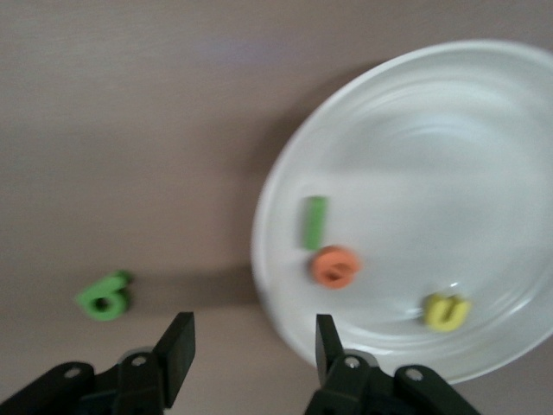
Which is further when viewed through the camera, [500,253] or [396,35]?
[500,253]

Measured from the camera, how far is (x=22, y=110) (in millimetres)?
171

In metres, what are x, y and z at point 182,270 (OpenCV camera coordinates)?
(-0.059, 0.037, 0.204)

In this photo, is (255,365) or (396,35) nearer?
(396,35)

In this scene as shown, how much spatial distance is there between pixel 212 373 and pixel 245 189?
0.443ft

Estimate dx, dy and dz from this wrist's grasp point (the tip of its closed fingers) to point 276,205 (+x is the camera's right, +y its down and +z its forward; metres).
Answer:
(0.010, -0.062, 0.009)

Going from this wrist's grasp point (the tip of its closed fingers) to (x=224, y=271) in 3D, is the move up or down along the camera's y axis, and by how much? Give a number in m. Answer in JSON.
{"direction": "up", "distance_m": 0.021}

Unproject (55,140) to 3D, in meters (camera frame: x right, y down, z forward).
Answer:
(-0.119, -0.036, 0.176)

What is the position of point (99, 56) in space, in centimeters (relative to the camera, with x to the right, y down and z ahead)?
(-8.9, -7.6, 16.5)

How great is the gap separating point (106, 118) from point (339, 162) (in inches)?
4.93

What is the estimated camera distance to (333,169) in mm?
183

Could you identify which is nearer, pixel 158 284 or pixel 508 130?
pixel 508 130

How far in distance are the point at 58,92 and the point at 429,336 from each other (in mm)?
261

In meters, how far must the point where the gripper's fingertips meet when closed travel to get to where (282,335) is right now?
0.066

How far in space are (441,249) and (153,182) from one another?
0.175m

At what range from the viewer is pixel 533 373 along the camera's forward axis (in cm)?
24.3

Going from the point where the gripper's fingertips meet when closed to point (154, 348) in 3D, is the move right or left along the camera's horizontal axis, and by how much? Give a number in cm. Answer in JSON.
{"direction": "left", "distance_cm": 3.6}

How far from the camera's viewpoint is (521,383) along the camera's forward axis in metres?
0.246

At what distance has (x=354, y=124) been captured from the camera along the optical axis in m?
0.173

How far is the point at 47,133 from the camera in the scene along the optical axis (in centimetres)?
17.5

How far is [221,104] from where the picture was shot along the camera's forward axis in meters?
0.174

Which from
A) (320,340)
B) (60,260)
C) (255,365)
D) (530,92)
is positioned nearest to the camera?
(320,340)

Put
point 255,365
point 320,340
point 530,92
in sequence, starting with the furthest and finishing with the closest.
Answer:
point 255,365 → point 530,92 → point 320,340

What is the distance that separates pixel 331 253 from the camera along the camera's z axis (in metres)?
0.193

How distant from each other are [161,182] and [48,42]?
8.5 centimetres

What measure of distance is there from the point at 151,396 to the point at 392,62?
0.507 ft

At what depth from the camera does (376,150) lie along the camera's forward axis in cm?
18.2
